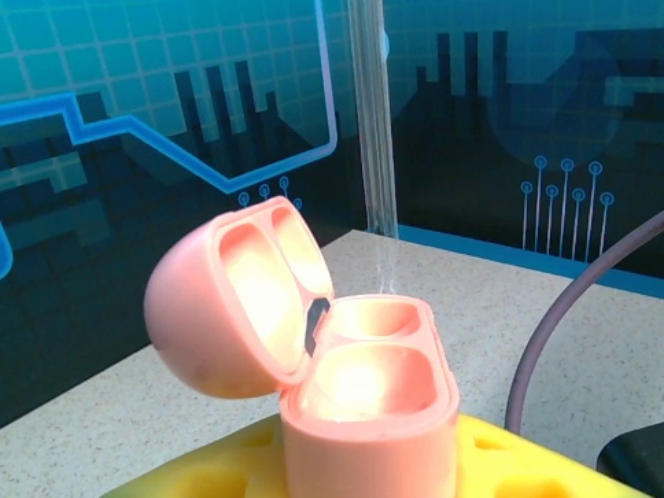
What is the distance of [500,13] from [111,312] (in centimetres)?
59.7

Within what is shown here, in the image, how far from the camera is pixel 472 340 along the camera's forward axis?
576 millimetres

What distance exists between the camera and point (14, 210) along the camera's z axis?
0.52 metres

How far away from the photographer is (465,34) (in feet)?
2.35

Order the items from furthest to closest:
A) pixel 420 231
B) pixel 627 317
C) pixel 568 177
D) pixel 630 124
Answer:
pixel 420 231
pixel 568 177
pixel 630 124
pixel 627 317

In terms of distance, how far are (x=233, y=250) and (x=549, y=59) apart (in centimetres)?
69.1

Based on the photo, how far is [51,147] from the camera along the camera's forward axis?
1.765ft

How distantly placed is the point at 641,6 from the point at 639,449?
581mm

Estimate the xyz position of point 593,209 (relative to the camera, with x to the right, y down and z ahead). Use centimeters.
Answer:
(34.6, -5.3, 68.4)

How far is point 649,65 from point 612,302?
0.902ft

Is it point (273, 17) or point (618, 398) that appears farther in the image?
point (273, 17)

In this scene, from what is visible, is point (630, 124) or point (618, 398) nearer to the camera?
point (618, 398)

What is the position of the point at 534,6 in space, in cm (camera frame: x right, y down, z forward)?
(25.0, -29.9, 64.1)

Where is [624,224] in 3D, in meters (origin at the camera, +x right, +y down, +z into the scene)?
(0.378, -0.032, 0.662)

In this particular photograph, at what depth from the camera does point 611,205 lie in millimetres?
666

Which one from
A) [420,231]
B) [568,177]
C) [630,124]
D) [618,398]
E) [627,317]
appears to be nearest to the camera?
[618,398]

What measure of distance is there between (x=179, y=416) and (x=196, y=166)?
0.29m

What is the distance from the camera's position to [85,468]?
1.576 feet

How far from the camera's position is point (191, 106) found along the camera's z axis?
641 mm

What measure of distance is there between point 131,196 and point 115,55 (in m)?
0.15

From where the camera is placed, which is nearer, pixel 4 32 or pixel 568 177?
pixel 4 32

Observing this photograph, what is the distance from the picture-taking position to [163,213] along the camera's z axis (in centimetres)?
64.0

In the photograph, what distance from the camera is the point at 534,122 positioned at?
69.6cm
